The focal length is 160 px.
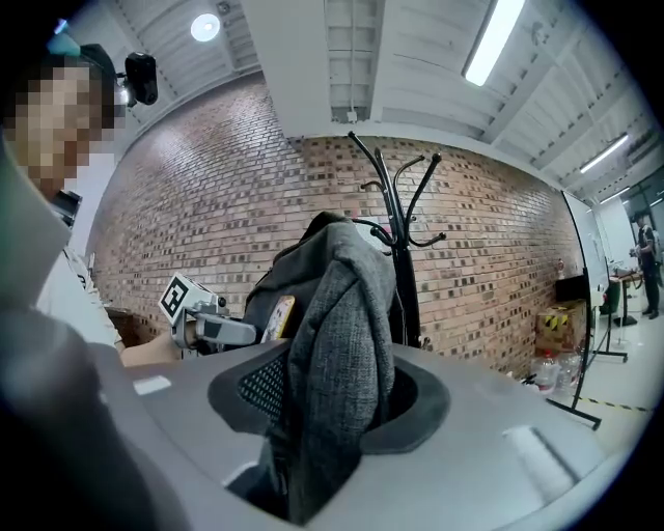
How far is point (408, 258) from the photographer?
15.39 inches

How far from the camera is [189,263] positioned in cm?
89.8

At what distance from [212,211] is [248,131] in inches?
36.22

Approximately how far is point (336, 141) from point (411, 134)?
0.687m

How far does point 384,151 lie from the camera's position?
1.022 meters

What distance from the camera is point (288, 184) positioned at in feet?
3.222

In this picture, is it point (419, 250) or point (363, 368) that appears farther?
point (419, 250)

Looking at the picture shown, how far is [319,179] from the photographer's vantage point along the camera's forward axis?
0.980 m

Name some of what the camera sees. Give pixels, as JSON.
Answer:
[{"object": "fabric", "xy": [337, 342]}]

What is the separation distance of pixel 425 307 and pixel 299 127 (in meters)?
1.556

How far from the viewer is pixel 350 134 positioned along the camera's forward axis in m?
0.385

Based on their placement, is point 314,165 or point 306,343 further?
point 314,165

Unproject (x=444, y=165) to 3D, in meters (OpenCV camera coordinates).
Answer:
(0.913, -0.802, 0.993)

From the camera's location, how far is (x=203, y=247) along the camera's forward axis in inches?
36.09

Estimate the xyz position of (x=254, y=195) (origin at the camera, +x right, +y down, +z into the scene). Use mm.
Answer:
(-542, -475, 976)

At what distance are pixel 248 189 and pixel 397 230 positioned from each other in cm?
107.4

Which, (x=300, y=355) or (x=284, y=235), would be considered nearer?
(x=300, y=355)

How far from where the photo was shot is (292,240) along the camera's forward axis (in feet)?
2.958
